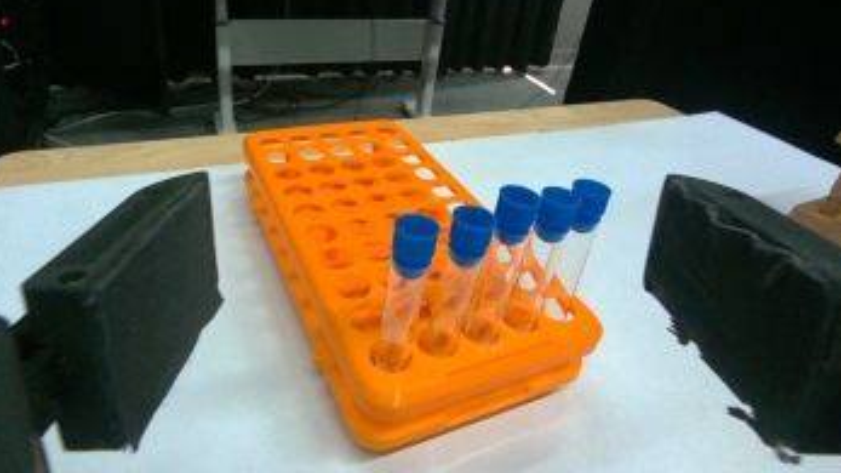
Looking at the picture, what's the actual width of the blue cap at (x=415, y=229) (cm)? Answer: roughly 1.5 cm
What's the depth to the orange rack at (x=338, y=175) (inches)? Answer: roughly 13.6 in
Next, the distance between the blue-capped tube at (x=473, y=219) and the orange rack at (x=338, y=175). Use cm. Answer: roughly 16.0 cm
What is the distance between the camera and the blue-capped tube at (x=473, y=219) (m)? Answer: roughly 0.198 m
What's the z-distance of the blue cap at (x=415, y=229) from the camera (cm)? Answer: roughly 19.1 cm
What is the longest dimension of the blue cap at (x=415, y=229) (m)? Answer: roughly 0.024 m
